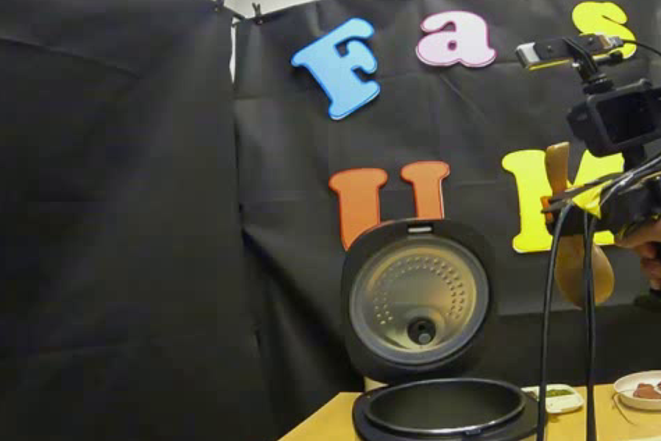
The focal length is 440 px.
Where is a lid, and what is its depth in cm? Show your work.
Location: (419, 294)
Opposite edges: (341, 304), (492, 295)
Apparent size = sqrt((492 - 341)**2 + (304 - 295)**2) = 151 px
True size ~ 20.8 cm
Depth = focal length * true size / apparent size = 440 * 20.8 / 151 = 60.6 cm
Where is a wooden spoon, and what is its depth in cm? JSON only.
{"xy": [604, 287], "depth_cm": 36.6}
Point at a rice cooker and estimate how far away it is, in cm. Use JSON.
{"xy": [444, 416], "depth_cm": 48.7}
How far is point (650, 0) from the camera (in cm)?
91.4
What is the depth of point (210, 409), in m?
1.03
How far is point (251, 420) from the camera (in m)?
1.14
